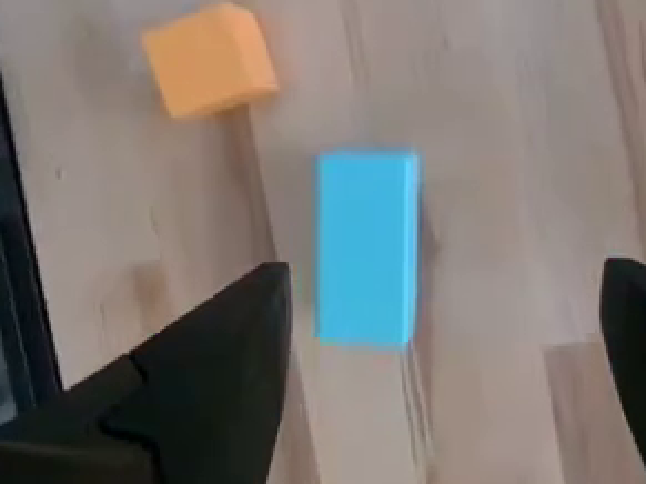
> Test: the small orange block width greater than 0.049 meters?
no
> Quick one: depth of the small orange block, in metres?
0.228 meters
